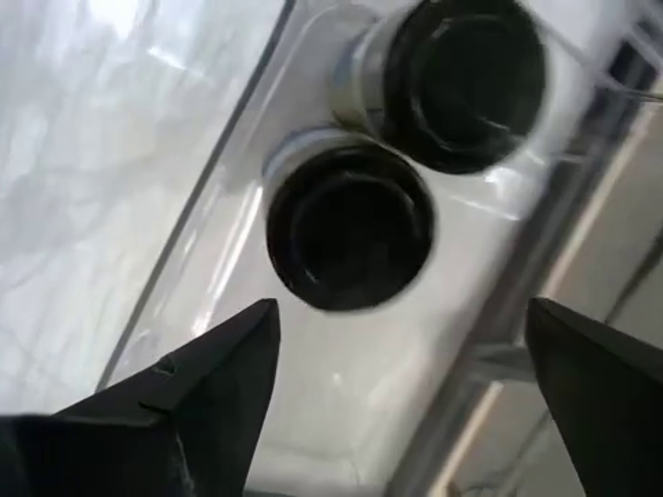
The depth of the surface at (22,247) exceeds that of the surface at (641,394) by 15.8 cm.
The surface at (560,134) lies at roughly 24.4 cm from the camera.
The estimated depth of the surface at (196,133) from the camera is 21.9 cm.
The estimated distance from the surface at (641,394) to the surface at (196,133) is 20.5 cm.
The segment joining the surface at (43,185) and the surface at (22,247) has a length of 3.2 cm.
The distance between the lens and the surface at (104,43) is 20.0 cm.
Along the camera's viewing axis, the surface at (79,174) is 21.6 cm out.
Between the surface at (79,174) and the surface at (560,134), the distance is 24.8 cm.
